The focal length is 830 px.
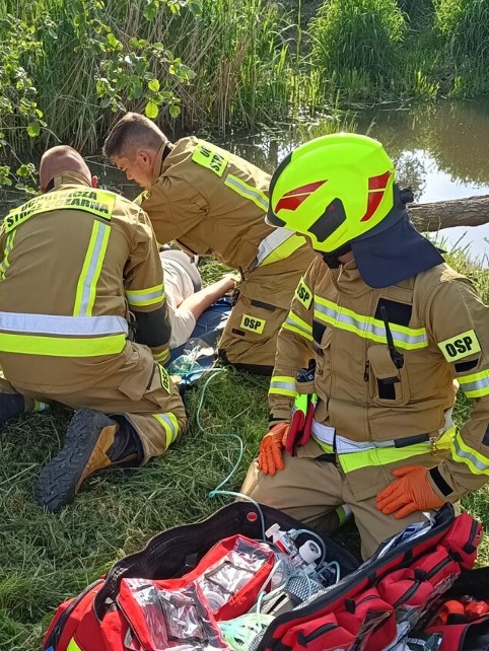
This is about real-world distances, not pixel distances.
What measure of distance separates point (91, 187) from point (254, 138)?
19.0 ft

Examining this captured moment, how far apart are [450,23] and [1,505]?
1204 centimetres

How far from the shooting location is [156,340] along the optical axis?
4.12 meters

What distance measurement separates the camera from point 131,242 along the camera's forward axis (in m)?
3.79

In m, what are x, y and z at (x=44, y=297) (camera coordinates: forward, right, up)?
(3.59, -0.88, 0.12)

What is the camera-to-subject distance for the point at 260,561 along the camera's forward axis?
9.95ft

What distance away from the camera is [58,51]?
7.92 m

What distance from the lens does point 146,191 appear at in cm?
473

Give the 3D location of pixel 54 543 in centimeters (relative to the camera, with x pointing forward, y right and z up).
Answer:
(327, -77, -88)

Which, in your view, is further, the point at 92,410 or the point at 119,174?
the point at 119,174

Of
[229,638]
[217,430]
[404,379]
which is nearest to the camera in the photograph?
[229,638]

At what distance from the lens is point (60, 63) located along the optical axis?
795 cm

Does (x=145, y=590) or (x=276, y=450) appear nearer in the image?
(x=145, y=590)

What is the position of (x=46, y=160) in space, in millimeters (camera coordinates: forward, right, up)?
(4207, -1008, 835)

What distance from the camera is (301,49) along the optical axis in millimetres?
12693

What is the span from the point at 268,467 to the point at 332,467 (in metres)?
0.26

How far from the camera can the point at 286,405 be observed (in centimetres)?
366

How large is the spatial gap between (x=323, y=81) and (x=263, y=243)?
7.32 metres

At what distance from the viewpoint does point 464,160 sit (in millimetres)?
10123

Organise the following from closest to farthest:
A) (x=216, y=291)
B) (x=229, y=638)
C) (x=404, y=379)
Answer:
1. (x=229, y=638)
2. (x=404, y=379)
3. (x=216, y=291)

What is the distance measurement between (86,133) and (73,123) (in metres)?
0.16

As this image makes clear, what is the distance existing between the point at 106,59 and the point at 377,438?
83.9 inches

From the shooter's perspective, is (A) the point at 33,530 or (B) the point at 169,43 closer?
(A) the point at 33,530
